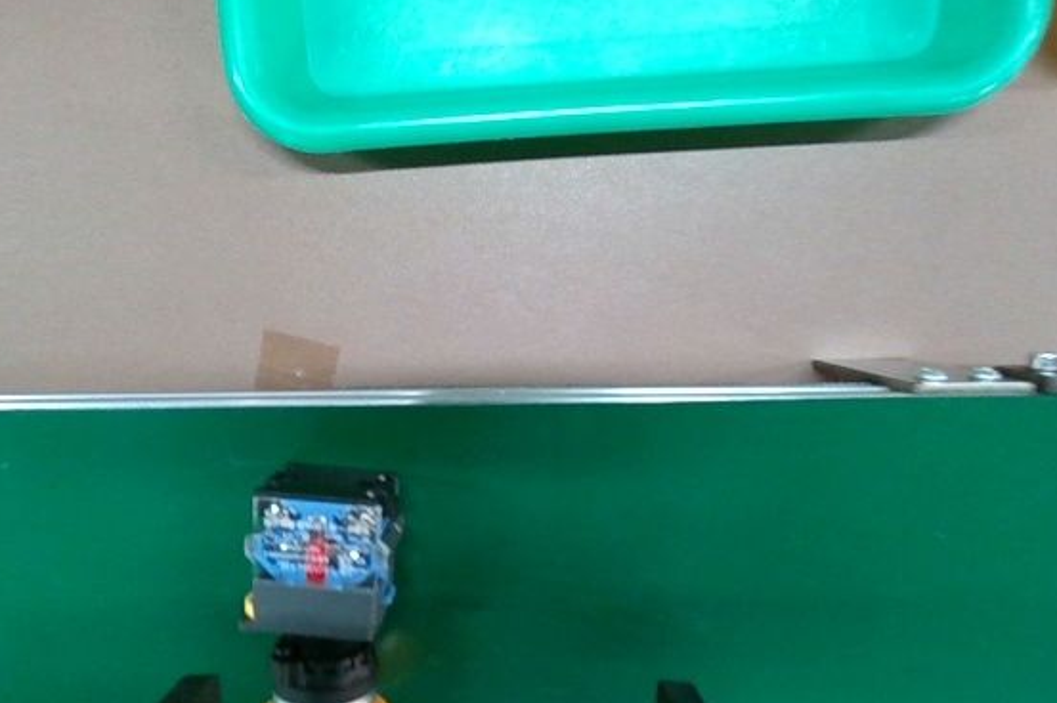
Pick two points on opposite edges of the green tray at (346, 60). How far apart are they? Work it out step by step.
Actual size ≈ 24.4 cm
Edge pixels: (226, 61), (1025, 61)
Size in pixels = 1025 − 226 = 799 px
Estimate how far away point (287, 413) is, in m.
0.208
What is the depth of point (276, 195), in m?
0.264
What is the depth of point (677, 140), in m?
0.253
